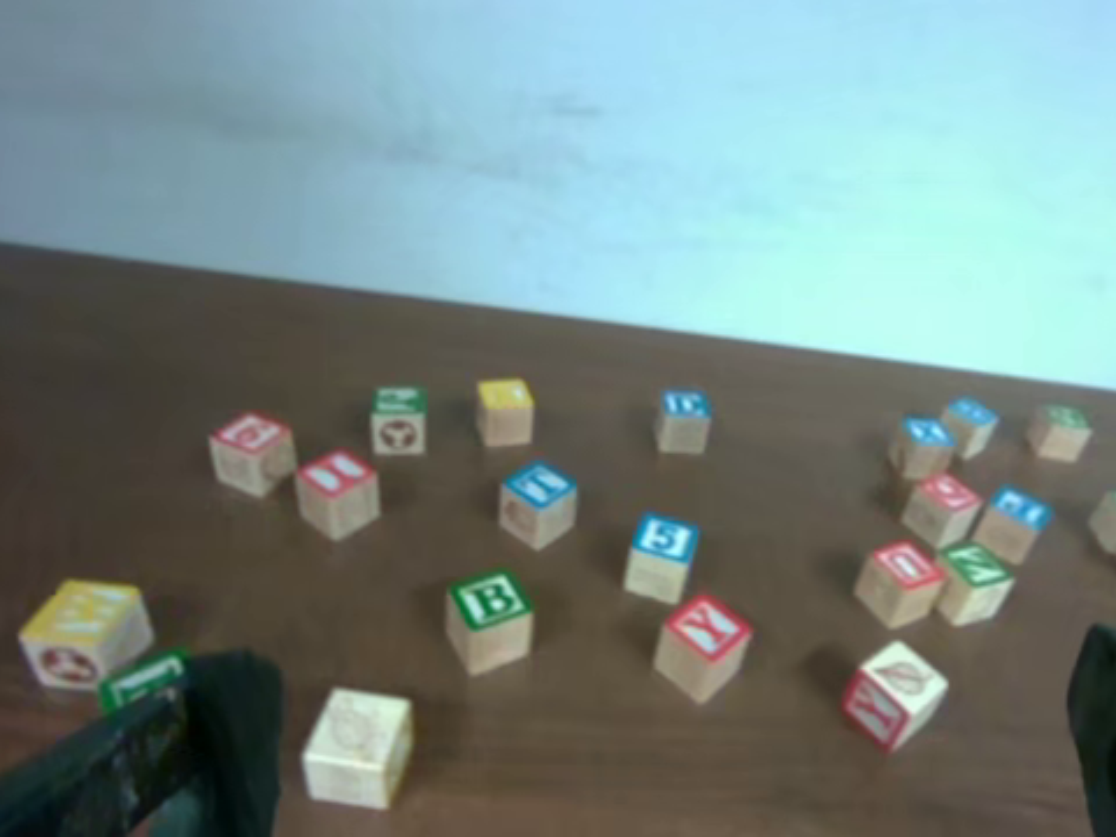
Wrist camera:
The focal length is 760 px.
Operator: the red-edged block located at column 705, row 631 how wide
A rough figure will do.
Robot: about 4 cm
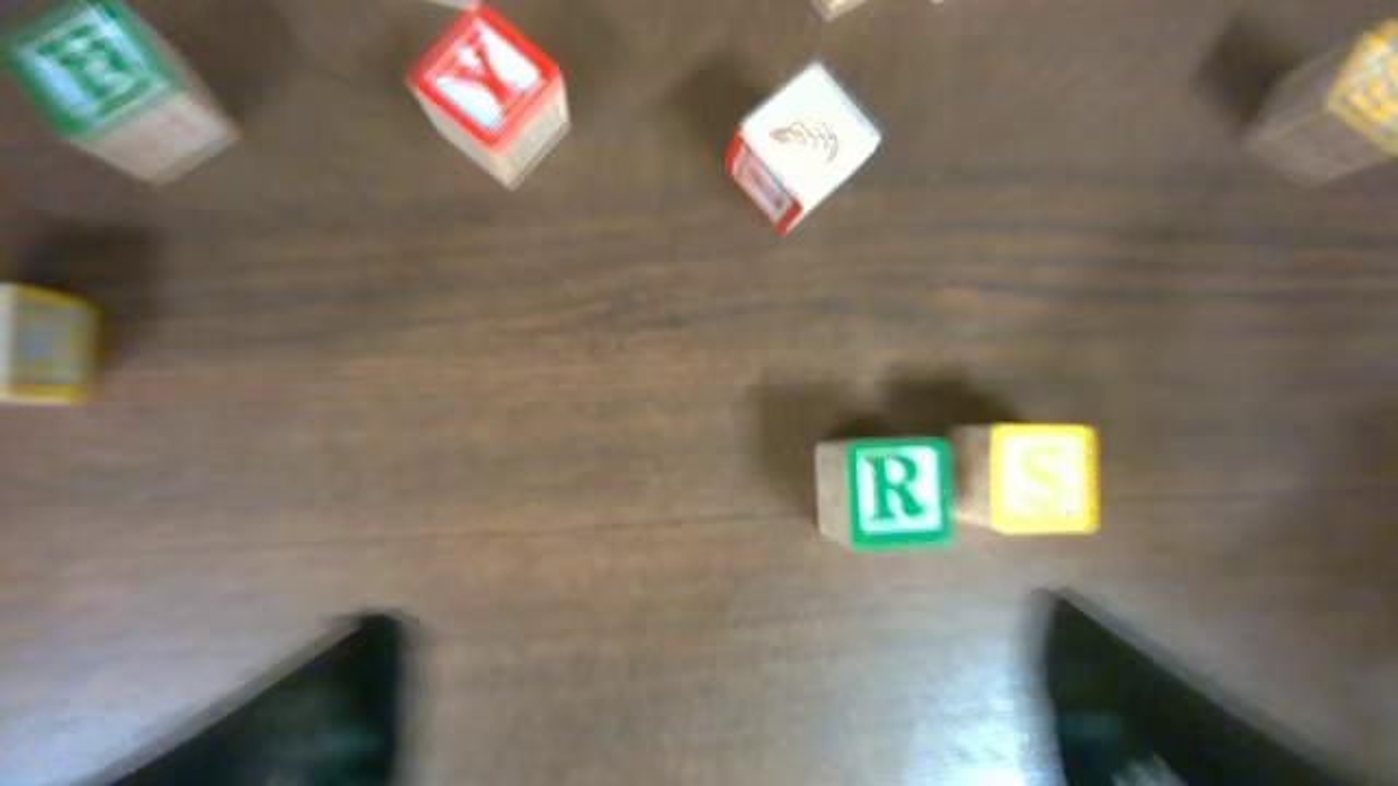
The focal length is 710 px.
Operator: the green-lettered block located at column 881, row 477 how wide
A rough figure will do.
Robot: about 4 cm
